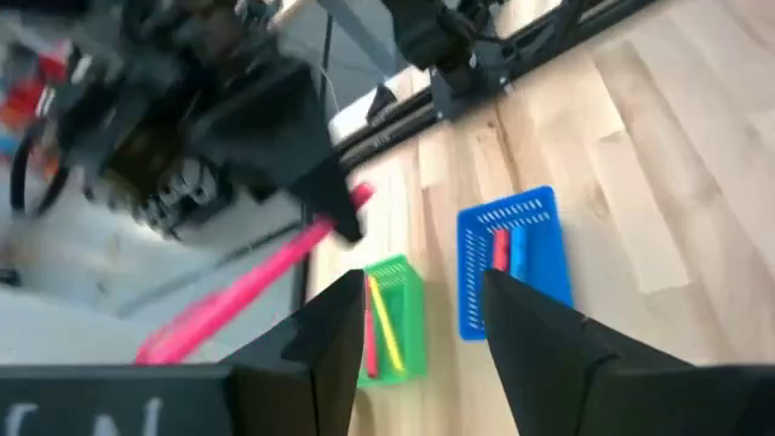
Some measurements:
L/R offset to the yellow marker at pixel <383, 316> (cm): 2 left
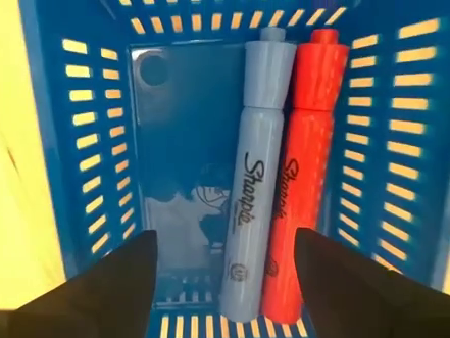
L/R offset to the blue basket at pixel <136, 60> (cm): 3 left
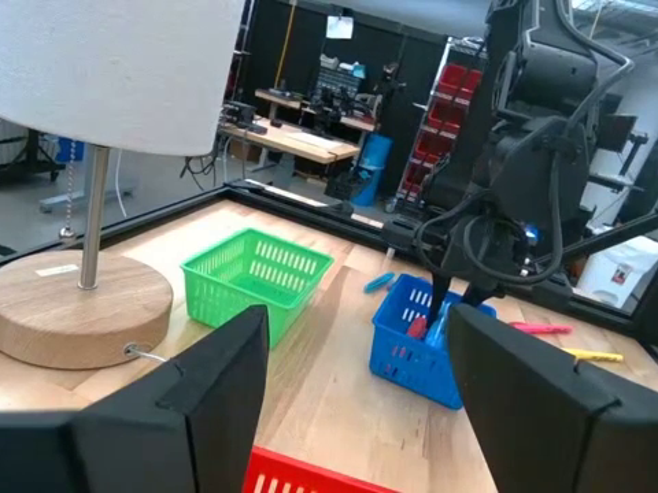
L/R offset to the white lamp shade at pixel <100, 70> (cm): 14 left
